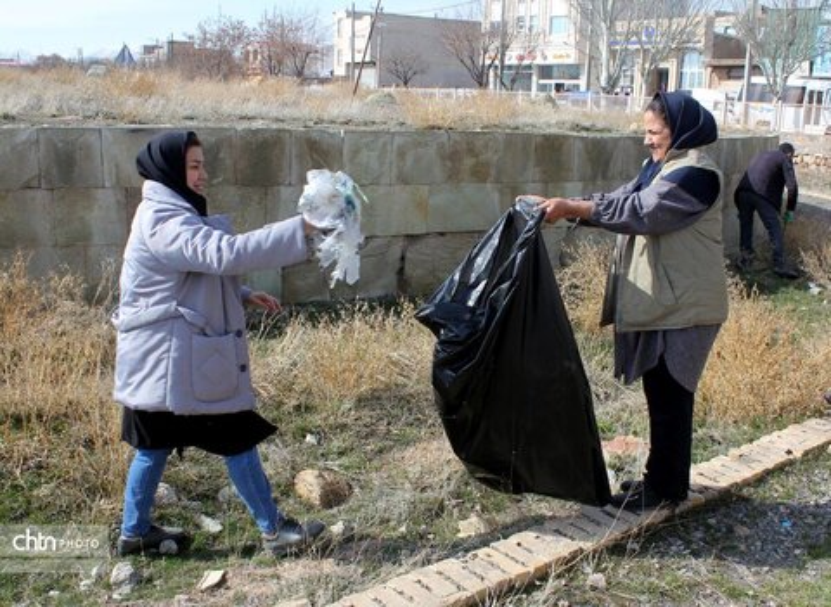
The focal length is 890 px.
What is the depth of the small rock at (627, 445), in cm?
441.4
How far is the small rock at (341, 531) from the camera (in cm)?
348.0
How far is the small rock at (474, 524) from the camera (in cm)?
360.5
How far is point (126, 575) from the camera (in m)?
3.062
